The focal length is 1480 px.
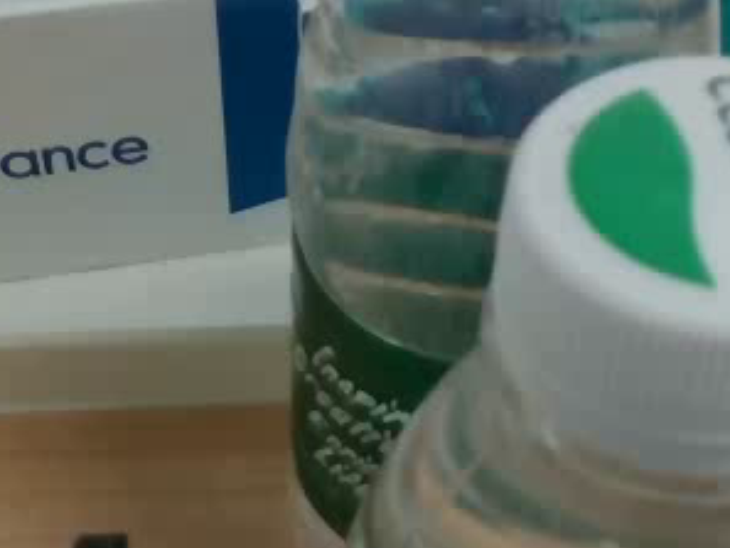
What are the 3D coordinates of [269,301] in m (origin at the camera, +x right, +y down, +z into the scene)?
(-0.023, 0.006, 0.358)

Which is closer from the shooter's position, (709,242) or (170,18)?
(709,242)

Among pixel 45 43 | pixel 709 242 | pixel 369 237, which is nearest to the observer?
pixel 709 242

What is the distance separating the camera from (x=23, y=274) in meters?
0.356

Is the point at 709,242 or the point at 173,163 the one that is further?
the point at 173,163

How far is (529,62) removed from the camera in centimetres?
20.5

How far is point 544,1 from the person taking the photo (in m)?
0.203

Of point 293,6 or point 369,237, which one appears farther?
point 293,6

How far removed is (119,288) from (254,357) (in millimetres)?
42

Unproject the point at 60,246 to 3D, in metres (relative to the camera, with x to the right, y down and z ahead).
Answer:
(-0.073, -0.007, 0.352)

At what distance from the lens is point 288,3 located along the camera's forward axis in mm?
310

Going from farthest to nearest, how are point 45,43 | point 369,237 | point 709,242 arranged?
point 45,43 → point 369,237 → point 709,242

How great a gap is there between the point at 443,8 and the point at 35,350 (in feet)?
0.537

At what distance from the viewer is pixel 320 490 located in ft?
0.913

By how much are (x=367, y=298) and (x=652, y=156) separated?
86 mm

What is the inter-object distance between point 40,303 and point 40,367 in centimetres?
2.2

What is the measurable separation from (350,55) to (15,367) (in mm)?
154

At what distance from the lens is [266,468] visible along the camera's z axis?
334 mm

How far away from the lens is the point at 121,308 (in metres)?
0.354

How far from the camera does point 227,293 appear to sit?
0.359 m

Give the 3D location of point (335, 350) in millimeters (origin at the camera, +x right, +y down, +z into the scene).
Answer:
(-5, 12, 245)

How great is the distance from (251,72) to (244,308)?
0.061 m

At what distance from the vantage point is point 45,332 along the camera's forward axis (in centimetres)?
34.8
